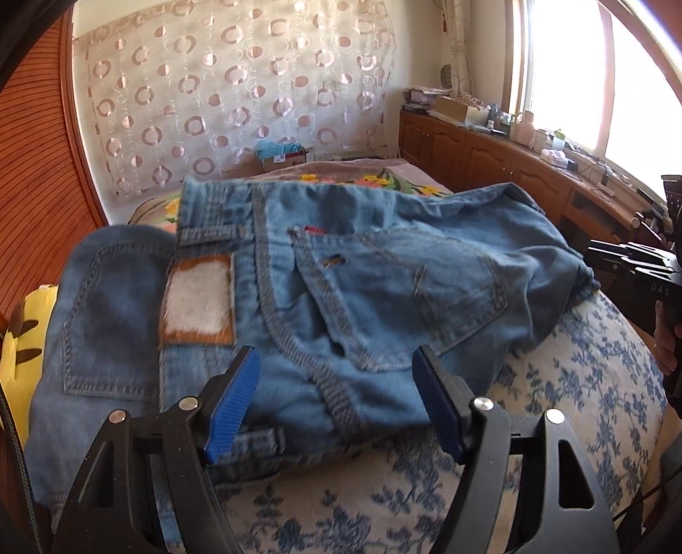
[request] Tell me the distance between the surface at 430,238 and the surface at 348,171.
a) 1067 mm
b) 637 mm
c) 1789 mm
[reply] a
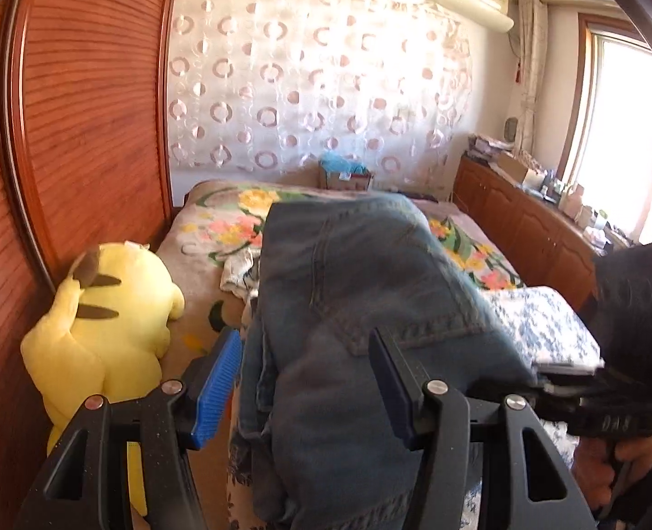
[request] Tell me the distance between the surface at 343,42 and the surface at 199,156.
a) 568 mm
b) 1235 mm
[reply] b
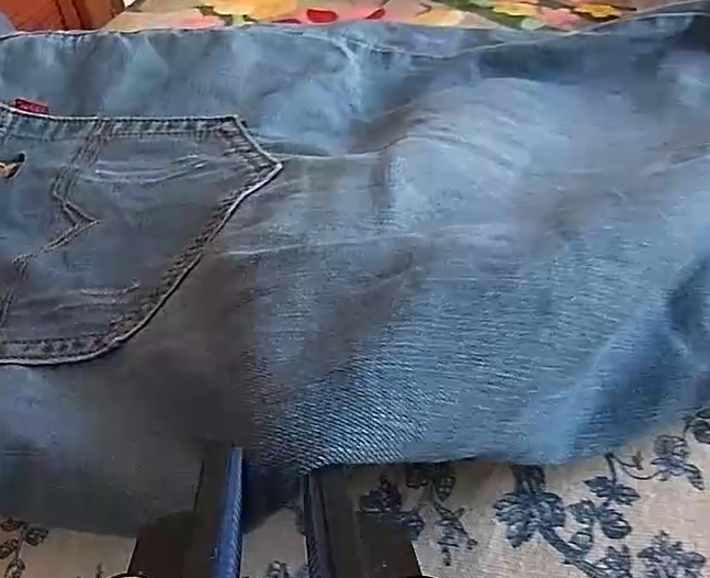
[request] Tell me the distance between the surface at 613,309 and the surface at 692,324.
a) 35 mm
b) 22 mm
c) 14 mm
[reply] a
